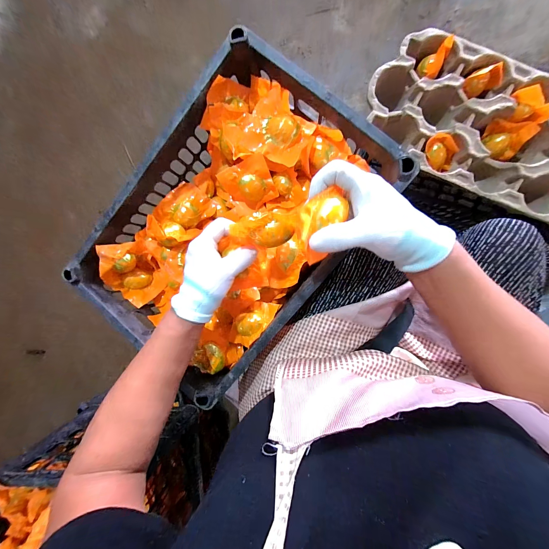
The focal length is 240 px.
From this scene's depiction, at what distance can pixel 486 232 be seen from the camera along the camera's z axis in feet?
1.108

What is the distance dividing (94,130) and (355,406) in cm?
118.1

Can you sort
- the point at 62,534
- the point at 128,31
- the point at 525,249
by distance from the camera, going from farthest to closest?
the point at 128,31
the point at 525,249
the point at 62,534

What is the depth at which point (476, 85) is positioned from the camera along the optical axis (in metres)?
0.433

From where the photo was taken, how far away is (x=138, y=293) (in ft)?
1.441

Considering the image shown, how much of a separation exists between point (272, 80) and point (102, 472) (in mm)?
534

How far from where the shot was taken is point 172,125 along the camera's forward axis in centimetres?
34.5

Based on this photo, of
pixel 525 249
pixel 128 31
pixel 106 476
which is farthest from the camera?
pixel 128 31

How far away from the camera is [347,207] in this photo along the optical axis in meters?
0.258

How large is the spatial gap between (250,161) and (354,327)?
0.278 metres

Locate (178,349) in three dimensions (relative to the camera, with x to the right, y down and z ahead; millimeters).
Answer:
(-115, 90, 292)

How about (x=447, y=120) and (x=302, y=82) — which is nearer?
(x=302, y=82)

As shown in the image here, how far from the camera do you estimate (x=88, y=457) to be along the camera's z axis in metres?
0.250

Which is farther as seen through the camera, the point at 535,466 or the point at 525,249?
the point at 525,249

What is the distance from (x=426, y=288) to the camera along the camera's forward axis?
0.870 feet

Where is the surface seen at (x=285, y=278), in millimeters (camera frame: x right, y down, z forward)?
(17, 7, 370)

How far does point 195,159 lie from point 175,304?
0.891ft

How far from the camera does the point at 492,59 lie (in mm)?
404

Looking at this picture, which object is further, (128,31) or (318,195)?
(128,31)

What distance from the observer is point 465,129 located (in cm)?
42.2

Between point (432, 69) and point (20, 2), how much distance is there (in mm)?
1461

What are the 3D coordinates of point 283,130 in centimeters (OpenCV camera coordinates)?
(1.3, -20.1, 34.0)

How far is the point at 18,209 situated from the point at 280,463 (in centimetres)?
154.0
